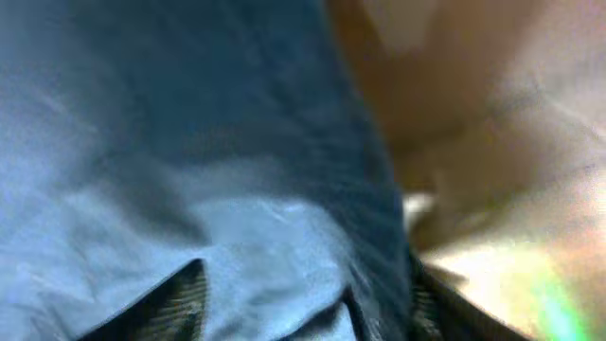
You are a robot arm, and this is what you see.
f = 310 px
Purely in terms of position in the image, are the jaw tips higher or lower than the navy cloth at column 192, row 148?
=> Lower
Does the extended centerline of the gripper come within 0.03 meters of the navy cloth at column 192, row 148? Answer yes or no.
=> No
